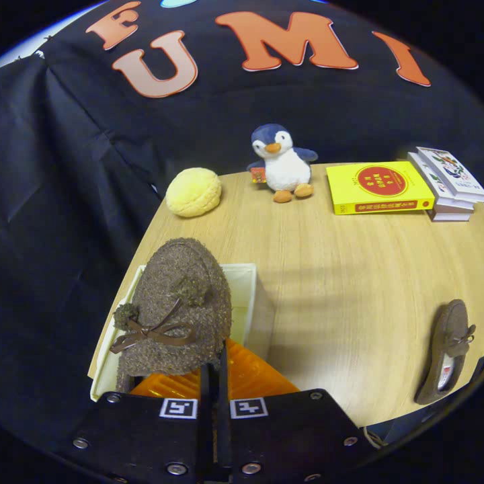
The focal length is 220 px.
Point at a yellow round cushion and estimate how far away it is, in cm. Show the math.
Pixel: (193, 195)
Edges: (166, 192), (220, 192)
Apparent size = 220 − 166 = 54 px
True size ≈ 14.9 cm
Depth = focal length × true size / apparent size = 220 × 14.9 / 54 = 60.7 cm
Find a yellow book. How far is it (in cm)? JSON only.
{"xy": [375, 187], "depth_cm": 39.8}
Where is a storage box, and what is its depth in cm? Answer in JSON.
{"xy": [252, 306], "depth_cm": 23.1}
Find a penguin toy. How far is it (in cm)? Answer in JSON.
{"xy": [285, 158], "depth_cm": 47.6}
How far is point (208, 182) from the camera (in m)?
0.563
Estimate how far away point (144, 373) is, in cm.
9.6
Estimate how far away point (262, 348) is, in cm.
28.5
